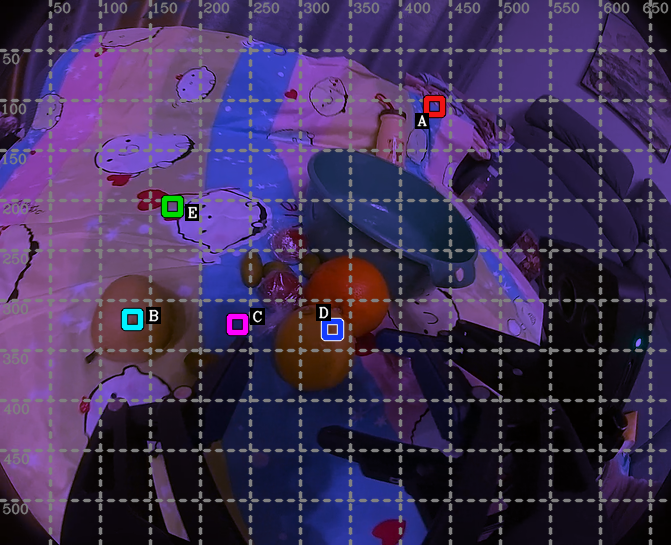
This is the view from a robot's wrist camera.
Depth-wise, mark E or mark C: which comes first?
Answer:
Mark C
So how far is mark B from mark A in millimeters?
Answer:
828mm
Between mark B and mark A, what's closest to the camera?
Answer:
Mark B
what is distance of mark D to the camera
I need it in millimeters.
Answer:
151mm
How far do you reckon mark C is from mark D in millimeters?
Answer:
78mm
